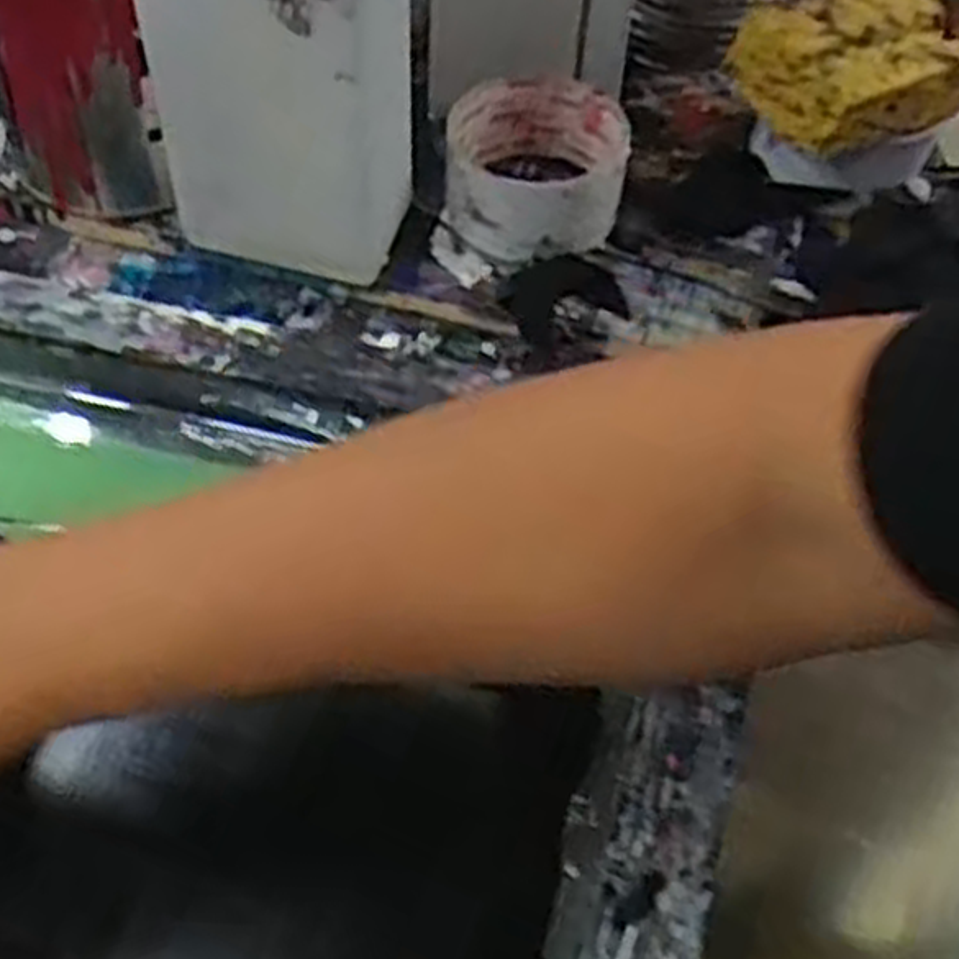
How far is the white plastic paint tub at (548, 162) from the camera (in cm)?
58.7
